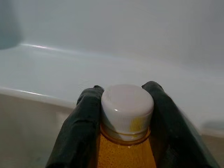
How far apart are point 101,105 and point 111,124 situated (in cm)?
1.2

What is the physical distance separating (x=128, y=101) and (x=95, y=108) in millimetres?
17

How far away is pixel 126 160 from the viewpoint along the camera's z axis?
7.6cm

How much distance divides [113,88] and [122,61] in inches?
2.88

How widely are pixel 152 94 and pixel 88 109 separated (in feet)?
0.125

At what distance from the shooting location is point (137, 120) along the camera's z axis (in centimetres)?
6.6

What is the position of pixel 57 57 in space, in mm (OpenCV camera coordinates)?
(-62, -28, 160)

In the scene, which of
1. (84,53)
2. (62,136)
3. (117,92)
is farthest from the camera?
(84,53)

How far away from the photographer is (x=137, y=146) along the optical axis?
0.240 feet

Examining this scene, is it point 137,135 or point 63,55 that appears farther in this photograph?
point 63,55

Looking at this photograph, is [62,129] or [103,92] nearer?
[62,129]

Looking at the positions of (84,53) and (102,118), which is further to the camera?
(84,53)

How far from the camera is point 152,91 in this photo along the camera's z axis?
8.4 centimetres

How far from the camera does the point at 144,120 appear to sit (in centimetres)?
6.8

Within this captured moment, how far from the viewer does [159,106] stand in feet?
0.234

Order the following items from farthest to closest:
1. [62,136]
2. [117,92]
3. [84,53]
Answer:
1. [84,53]
2. [117,92]
3. [62,136]

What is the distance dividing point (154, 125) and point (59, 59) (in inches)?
5.06

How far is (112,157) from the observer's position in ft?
0.251

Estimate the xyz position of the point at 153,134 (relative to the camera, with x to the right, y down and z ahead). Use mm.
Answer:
(22, 27, 74)

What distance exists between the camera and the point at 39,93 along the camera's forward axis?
114 mm

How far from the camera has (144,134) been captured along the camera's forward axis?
2.86 inches

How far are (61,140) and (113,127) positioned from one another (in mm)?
25

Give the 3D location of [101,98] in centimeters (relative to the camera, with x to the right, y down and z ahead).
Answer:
(-0.6, 0.9, 7.7)
